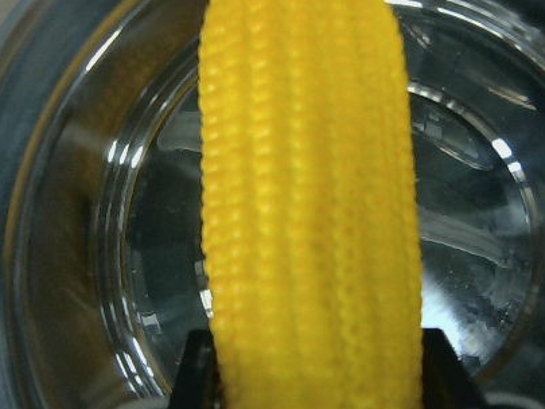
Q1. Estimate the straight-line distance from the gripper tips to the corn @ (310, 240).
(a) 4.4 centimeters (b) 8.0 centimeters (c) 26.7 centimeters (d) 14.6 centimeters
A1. a

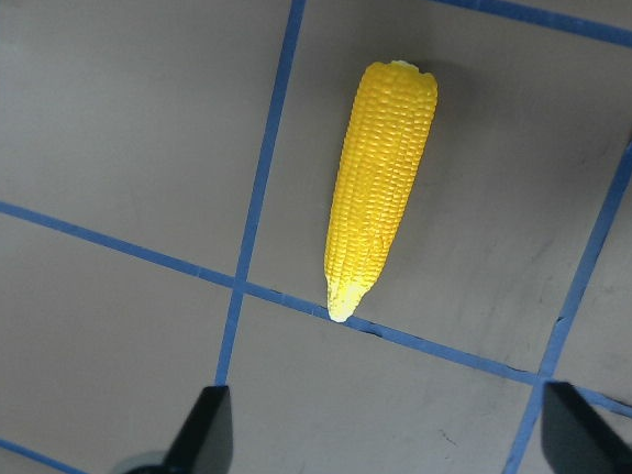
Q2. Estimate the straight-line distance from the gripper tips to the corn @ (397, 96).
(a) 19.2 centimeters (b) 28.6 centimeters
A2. a

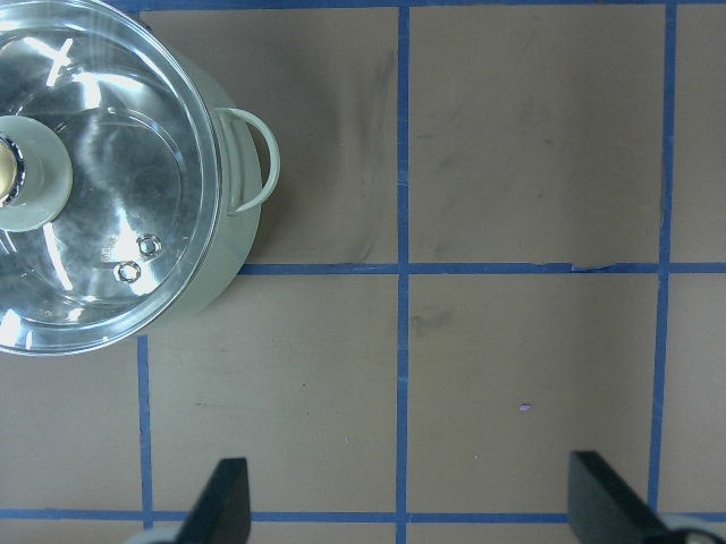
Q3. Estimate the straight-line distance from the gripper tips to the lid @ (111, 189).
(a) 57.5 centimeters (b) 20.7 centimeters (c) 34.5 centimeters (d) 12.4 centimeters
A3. c

